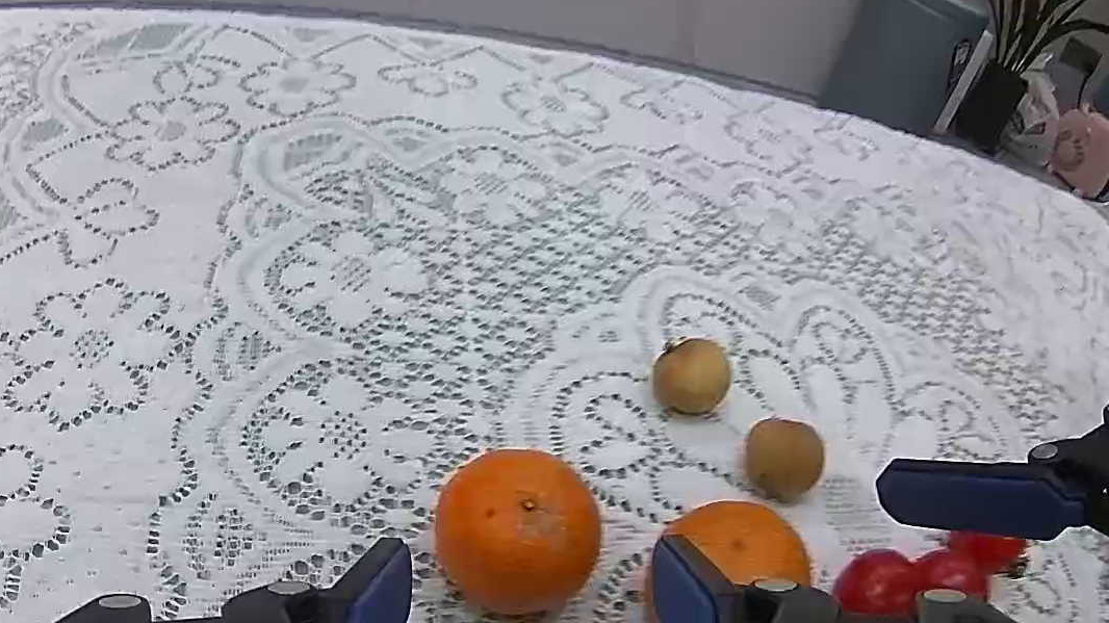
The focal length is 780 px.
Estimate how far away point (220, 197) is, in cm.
29.8
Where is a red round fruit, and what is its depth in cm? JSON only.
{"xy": [991, 559], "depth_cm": 23.5}
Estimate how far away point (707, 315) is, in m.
0.312
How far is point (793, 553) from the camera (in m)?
0.193
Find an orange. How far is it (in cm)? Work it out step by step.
Location: (517, 526)
Endpoints: (434, 531), (599, 531)
Apparent size = 599 − 434 = 165 px
Physical size ≈ 4.2 cm
Distance = focal length × physical size / apparent size = 780 × 4.2 / 165 = 19.9 cm
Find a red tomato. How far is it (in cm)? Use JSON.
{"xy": [881, 582], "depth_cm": 20.7}
